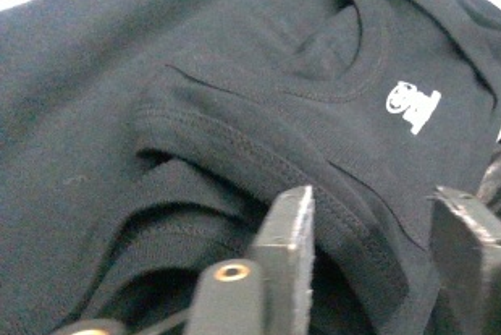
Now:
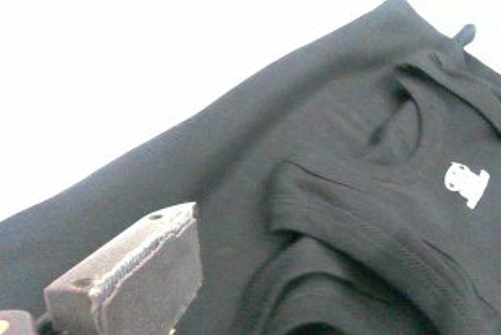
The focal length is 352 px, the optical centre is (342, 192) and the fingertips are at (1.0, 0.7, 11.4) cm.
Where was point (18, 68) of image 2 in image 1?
out of view
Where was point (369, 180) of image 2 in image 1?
[276, 92]
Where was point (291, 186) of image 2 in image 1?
[162, 95]
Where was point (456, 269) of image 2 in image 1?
[374, 201]
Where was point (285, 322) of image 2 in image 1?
[128, 268]
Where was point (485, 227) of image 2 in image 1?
[428, 155]
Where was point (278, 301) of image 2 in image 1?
[123, 240]
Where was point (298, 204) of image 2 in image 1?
[166, 116]
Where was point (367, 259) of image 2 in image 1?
[251, 186]
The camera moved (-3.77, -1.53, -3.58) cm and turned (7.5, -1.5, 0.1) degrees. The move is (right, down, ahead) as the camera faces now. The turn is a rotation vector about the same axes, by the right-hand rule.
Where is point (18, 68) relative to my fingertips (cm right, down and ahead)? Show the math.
Match in image 1: out of view, so can't triangulate
Depth ~ 18.2 cm
Right of the camera ~ -16.9 cm
Down from the camera ~ -6.5 cm
Offset = (right, down, depth) - fingertips = (-16.9, -6.5, 18.2) - (1.0, 0.7, 11.4) = (-17.9, -7.2, 6.8) cm
If I closed now, would that point be between the fingertips? no
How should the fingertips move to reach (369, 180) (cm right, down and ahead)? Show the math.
Match in image 1: (276, 92)
Lens distortion: small
With the camera's turn undone = (276, 92) rotated by (-7.5, 1.5, -0.1) degrees = (287, 141)
Parallax in x = 287 - 369 = -82 px
Pixels from centre = 287 - 342 = -55 px
Depth = (focal length * move right - pixels from centre * move ahead) / parallax = (352 * (-3.77) - (-55) * (-3.58)) / (-82) = (-1327.04 - 196.9) / (-82) = -1523.94 / (-82) = 18.6 cm
Right of the camera = (x - centre x) * depth / focal length = (369 - 342) * 18.6 / 352 = 1.4 cm
Down from the camera = (y - centre y) * depth / focal length = (180 - 192) * 18.6 / 352 = -0.6 cm
Offset = (right, down, depth) - fingertips = (1.4, -0.6, 18.6) - (1.0, 0.7, 11.4) = (0.4, -1.3, 7.2) cm
If I closed now, would that point be between the fingertips? no
